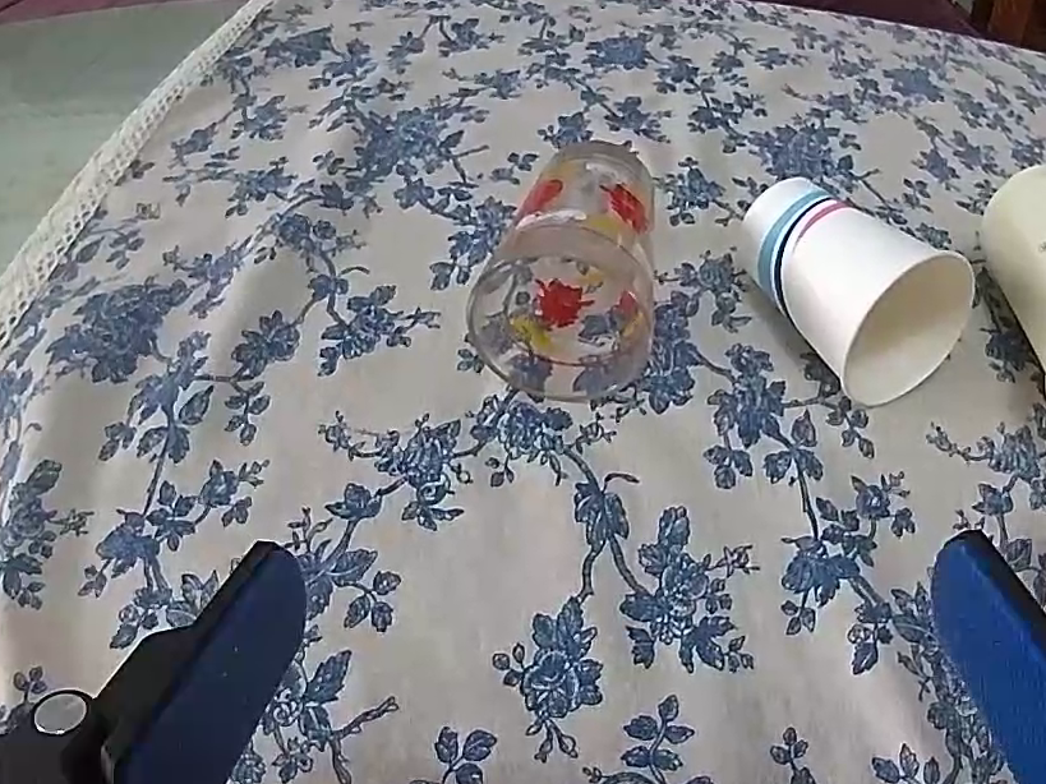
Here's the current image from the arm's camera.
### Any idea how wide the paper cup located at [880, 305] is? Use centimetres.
5.6

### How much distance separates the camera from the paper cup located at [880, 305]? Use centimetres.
26.7

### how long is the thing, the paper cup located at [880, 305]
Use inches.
3.8

